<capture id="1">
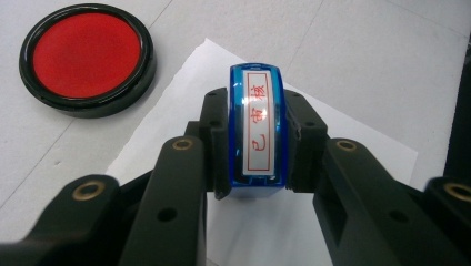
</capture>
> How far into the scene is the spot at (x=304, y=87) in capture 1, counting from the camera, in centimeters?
14.9 cm
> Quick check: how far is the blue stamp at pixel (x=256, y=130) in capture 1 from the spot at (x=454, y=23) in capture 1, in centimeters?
20.2 cm
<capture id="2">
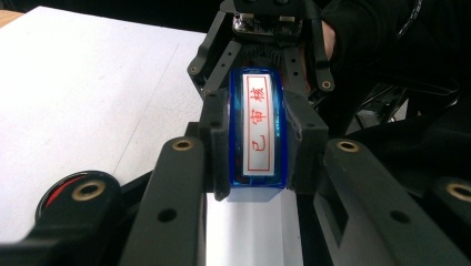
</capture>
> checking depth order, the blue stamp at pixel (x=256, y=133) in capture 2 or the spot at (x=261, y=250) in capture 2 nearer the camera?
the blue stamp at pixel (x=256, y=133) in capture 2
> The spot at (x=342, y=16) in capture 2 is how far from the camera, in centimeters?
24.3 cm
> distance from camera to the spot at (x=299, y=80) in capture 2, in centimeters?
16.1 cm
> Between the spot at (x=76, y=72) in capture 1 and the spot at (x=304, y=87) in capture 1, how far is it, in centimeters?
13.0 cm
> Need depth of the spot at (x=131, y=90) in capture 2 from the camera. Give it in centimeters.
35.1 cm
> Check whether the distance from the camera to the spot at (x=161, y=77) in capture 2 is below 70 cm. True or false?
true
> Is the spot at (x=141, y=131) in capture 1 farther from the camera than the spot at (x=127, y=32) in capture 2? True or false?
false
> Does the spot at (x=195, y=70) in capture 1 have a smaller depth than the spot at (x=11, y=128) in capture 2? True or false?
true
